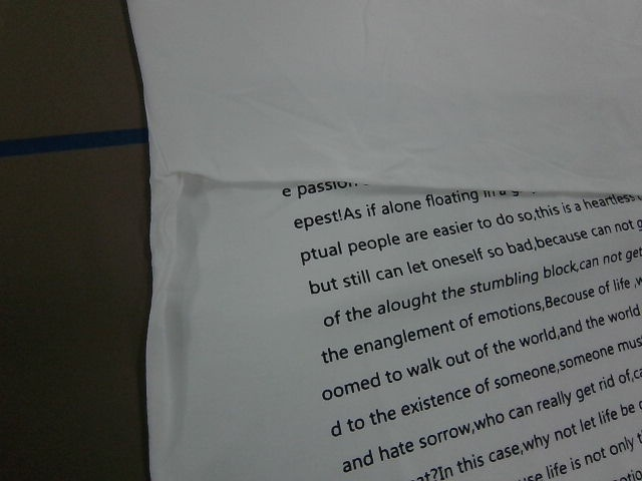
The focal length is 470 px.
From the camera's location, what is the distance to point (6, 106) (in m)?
0.280

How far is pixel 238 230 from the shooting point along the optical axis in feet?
0.982

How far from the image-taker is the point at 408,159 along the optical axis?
1.101ft

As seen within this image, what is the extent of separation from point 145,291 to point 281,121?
0.142 metres

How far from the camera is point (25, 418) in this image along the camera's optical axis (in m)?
0.254

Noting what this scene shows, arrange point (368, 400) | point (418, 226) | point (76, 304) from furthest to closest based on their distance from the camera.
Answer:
1. point (418, 226)
2. point (368, 400)
3. point (76, 304)

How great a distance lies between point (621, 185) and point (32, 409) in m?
0.443

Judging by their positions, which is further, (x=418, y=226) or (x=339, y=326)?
(x=418, y=226)

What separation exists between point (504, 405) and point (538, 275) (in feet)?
0.319

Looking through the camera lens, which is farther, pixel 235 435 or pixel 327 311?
pixel 327 311

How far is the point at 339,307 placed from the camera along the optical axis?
30.5cm

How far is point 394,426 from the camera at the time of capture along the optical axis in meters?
0.301

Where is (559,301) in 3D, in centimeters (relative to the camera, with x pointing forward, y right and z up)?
(34.7, 17.7, -4.3)

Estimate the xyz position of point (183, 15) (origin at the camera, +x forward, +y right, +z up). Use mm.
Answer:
(316, -94, 155)

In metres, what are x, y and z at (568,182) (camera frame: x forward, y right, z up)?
(0.366, 0.193, 0.047)

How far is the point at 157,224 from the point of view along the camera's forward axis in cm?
28.7

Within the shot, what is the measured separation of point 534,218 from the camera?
353 mm

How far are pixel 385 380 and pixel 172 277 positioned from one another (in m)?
0.151

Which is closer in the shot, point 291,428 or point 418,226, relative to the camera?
point 291,428

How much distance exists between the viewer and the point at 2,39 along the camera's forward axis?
0.936 feet

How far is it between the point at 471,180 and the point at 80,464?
0.310 m

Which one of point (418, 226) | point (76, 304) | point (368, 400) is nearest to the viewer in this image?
point (76, 304)

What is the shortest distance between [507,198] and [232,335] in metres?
0.223
